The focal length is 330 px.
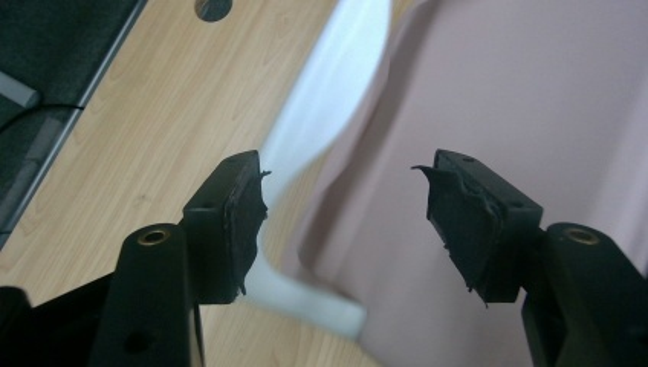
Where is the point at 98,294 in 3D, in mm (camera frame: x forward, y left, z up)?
(68, 46, -23)

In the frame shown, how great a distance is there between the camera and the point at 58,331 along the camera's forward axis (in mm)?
64

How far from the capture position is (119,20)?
1.167 metres

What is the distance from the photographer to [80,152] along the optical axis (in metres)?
0.395

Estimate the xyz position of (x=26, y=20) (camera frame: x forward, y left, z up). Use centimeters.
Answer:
(118.9, 106.7, 58.6)

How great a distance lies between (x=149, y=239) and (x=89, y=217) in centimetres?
38.4

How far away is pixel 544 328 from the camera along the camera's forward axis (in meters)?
0.069

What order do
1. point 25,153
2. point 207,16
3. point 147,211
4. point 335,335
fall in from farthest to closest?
point 25,153 → point 207,16 → point 147,211 → point 335,335

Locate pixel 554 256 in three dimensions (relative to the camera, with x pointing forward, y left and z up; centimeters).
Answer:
(6.7, -4.7, -1.5)

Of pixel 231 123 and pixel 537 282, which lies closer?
pixel 537 282

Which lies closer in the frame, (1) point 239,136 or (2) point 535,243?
(2) point 535,243

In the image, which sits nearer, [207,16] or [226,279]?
[226,279]

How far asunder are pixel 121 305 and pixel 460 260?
8.3cm

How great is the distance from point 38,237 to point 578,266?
0.497 m

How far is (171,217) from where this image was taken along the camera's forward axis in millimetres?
370

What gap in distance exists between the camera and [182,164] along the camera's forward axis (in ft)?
1.245

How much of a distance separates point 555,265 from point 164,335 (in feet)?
0.239

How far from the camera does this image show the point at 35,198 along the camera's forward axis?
39.0 centimetres

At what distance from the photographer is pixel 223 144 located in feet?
1.244

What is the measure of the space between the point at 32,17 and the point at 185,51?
125.6cm

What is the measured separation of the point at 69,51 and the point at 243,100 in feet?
3.839

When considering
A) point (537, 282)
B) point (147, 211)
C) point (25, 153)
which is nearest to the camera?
point (537, 282)

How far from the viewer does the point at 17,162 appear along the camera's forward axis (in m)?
1.099
